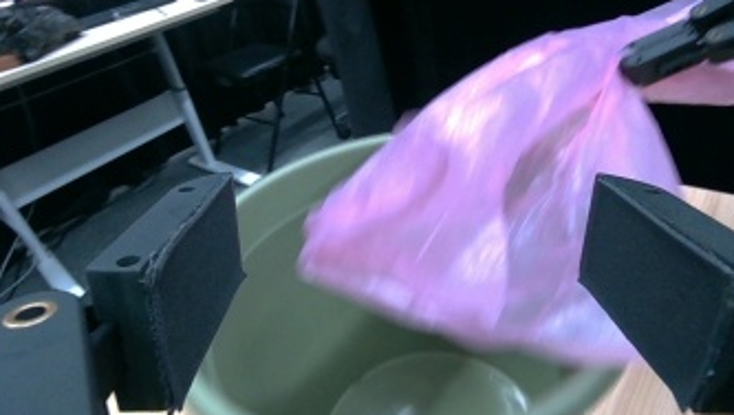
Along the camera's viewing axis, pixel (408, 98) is 161.4 cm out.
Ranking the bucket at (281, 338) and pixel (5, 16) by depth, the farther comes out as pixel (5, 16).
